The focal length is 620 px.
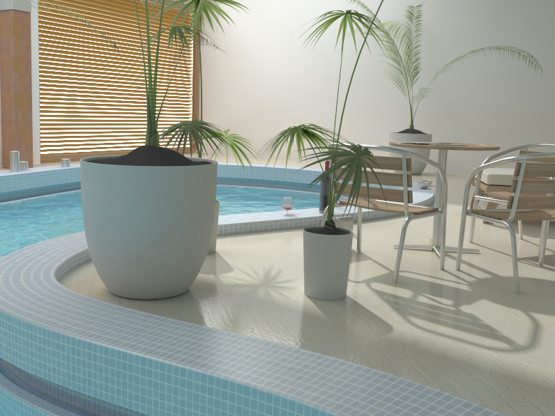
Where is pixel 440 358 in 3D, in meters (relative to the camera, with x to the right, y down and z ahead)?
(0.61, 0.56, 2.35)

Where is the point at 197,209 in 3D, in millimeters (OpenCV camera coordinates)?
(-367, 6, 2830)

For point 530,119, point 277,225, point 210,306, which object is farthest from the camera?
point 530,119

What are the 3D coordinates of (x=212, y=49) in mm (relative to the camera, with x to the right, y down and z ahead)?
(-1342, -3271, 12599)

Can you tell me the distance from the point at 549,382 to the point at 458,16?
9039 millimetres

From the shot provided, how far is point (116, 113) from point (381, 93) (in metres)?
4.80

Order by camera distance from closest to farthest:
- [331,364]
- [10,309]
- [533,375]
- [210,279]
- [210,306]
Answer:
[331,364]
[533,375]
[10,309]
[210,306]
[210,279]

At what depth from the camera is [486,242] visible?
15.0ft

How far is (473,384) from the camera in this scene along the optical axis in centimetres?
214

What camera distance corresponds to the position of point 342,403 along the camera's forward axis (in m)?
1.78

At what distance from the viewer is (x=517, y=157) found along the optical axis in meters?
3.25

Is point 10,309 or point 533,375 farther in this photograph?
point 10,309

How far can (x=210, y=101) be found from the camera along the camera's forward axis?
1277cm

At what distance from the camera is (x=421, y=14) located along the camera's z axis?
10.1m

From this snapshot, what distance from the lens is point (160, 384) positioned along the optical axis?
203 centimetres

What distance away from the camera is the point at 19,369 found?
8.53ft

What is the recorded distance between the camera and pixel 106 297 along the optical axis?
2.92 meters

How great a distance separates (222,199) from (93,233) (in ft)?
17.5

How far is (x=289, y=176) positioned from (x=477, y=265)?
18.4 feet

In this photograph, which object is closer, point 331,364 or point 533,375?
point 331,364

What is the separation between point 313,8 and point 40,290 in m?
9.76

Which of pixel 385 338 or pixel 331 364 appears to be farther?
pixel 385 338

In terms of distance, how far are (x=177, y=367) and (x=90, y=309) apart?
670 millimetres
